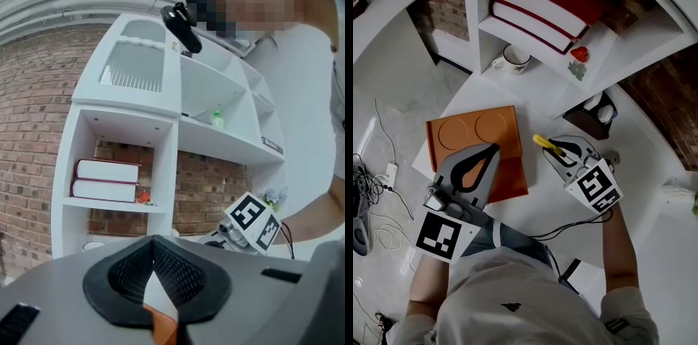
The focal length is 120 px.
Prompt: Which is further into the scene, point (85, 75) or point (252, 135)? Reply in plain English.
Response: Of point (85, 75) and point (252, 135), the more remote from the camera is point (252, 135).

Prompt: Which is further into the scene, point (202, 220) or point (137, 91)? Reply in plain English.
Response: Of point (202, 220) and point (137, 91), the more remote from the camera is point (202, 220).

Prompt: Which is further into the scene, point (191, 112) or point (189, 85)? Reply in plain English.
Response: Of point (191, 112) and point (189, 85), the more remote from the camera is point (191, 112).

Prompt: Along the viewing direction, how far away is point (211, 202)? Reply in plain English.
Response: From the lens, point (211, 202) is about 724 millimeters away.

